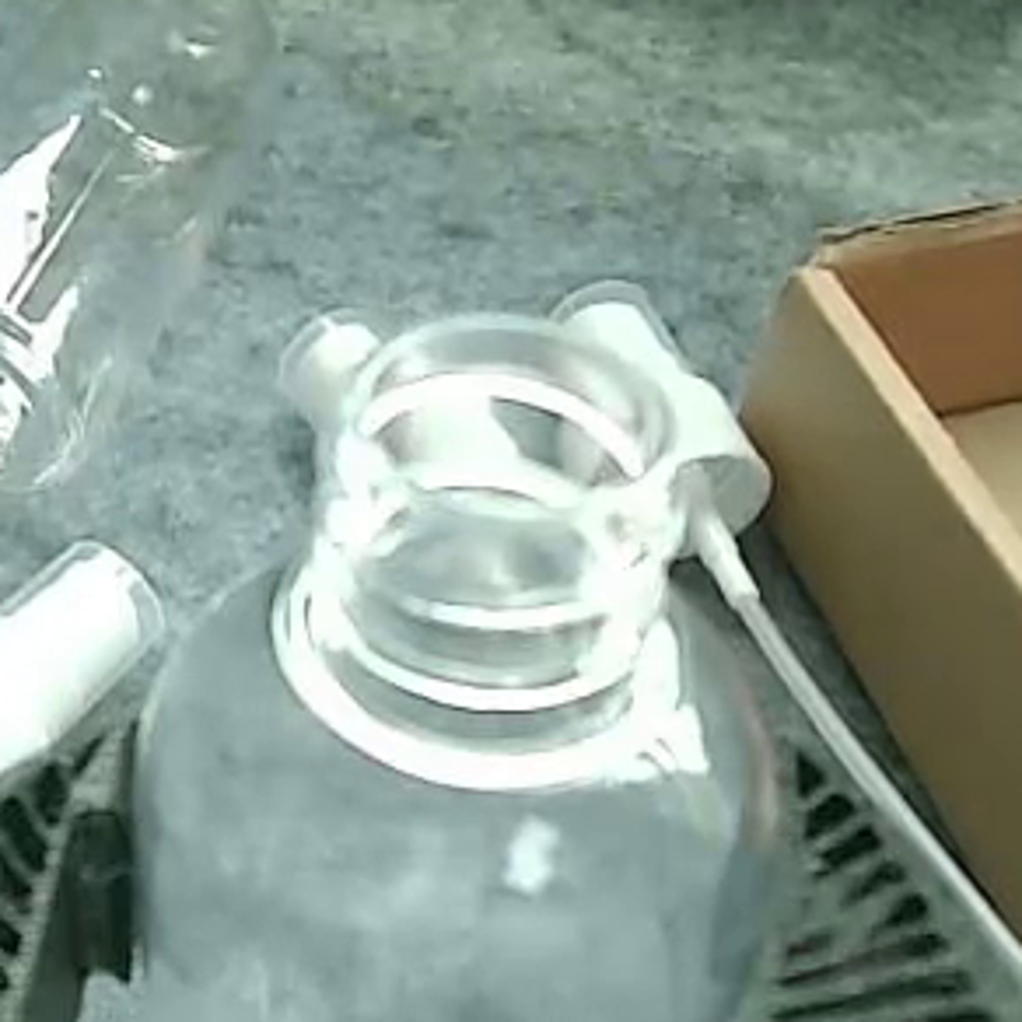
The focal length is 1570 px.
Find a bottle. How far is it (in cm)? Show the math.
Position in the image: (460, 806)
Endpoints: (134, 808), (782, 808)
Size in the image = 782 - 134 = 648 px
Real size: about 4.6 cm
Depth = focal length * real size / size in the image = 1570 * 4.6 / 648 = 11.1 cm
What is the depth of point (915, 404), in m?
0.195
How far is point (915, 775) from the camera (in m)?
0.208
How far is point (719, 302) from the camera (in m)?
0.264
